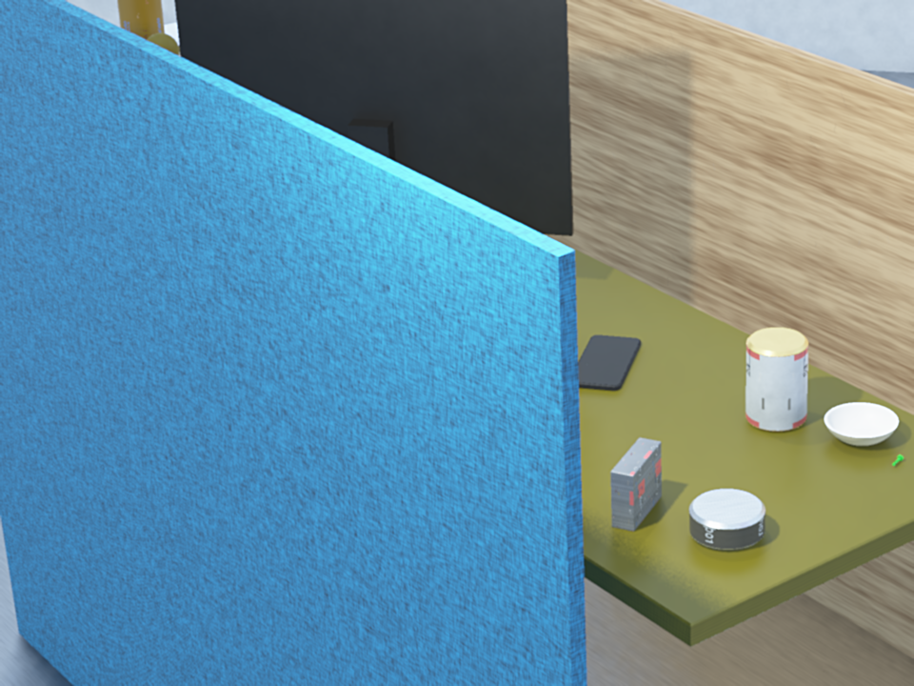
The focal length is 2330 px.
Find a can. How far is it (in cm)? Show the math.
Location: (777, 379)
Endpoints: (777, 328), (777, 432)
Size in pixels = 432 − 328 = 104 px
Actual size ≈ 12.6 cm
Distance = focal length × actual size / size in pixels = 2330 × 12.6 / 104 = 282.3 cm
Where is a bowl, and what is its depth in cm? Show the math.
Location: (861, 423)
Endpoints: (826, 424), (897, 424)
Size in pixels = 897 − 826 = 71 px
Actual size ≈ 8.4 cm
Distance = focal length × actual size / size in pixels = 2330 × 8.4 / 71 = 275.7 cm
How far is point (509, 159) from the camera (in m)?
3.05
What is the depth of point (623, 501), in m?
2.63
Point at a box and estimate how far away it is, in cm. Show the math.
Location: (636, 484)
Endpoints: (635, 442), (635, 529)
Size in pixels = 529 − 442 = 87 px
Actual size ≈ 10.0 cm
Distance = focal length × actual size / size in pixels = 2330 × 10.0 / 87 = 267.8 cm
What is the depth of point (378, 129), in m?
3.05
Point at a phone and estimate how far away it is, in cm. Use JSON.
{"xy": [606, 362], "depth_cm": 300.7}
